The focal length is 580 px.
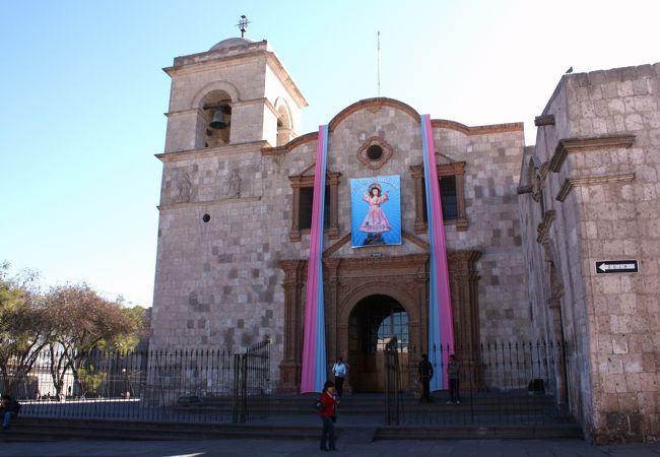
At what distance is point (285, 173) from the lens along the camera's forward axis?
20.5 metres

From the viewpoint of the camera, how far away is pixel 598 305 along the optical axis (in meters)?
9.53

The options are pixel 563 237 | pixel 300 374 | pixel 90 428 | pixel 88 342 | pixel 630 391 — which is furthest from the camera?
pixel 88 342

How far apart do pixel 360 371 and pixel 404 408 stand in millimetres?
4522

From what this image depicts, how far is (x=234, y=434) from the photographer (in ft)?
40.7

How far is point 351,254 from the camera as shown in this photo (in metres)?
18.9

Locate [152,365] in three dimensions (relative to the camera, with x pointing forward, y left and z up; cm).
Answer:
(2177, 659, -508)

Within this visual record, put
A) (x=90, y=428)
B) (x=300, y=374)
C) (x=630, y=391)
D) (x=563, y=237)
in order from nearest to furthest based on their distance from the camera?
1. (x=630, y=391)
2. (x=563, y=237)
3. (x=90, y=428)
4. (x=300, y=374)

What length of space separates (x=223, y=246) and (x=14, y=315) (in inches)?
567

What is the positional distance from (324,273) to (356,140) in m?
4.75

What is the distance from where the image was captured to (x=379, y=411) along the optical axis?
1482 centimetres

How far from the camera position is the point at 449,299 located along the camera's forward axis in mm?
17484

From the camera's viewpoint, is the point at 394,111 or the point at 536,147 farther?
the point at 394,111

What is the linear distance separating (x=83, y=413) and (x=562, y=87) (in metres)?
14.0

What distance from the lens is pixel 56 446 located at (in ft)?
38.7

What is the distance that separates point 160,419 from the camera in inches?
542

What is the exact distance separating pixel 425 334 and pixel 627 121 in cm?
905

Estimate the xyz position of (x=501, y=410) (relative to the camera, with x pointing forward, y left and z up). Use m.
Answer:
(14.15, -4.14, -4.41)

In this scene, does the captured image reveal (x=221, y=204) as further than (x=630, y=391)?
Yes

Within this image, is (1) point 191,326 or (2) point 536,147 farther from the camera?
(1) point 191,326

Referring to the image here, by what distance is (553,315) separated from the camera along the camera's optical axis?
1304 cm

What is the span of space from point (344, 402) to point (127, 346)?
2777 cm

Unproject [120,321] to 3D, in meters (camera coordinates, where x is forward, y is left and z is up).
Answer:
(33.03, 11.84, -5.25)
